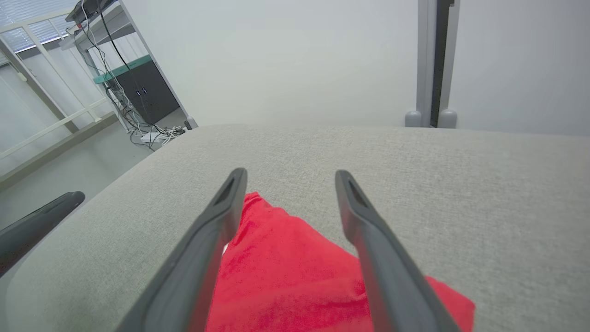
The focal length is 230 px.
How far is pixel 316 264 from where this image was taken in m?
0.167

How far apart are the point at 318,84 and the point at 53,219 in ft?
2.049

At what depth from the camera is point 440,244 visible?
0.180 metres

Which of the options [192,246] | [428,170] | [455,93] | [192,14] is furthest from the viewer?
[192,14]

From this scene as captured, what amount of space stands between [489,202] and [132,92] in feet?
6.209

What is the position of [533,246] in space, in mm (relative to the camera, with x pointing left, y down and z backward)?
(-179, 62, -160)

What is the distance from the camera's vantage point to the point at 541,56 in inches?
16.02

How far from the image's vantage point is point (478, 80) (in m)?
0.484

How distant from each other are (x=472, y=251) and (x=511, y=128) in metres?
0.521

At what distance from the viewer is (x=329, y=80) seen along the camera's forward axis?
0.644 m

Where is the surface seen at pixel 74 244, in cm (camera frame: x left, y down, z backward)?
(32.4, 12.0, -32.1)

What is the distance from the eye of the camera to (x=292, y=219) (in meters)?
0.208

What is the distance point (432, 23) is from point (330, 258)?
0.540 metres

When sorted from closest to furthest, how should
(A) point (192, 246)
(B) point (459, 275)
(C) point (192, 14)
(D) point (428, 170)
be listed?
(A) point (192, 246) < (B) point (459, 275) < (D) point (428, 170) < (C) point (192, 14)

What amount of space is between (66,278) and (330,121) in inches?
26.24

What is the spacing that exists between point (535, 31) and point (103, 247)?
79.3 centimetres

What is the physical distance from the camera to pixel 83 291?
0.244 meters

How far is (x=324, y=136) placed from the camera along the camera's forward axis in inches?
15.29

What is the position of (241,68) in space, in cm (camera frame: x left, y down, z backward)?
(17.6, -31.9, -75.9)

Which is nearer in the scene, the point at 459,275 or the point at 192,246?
the point at 192,246

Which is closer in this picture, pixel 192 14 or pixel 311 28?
pixel 311 28

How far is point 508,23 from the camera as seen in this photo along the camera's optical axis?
0.404 metres
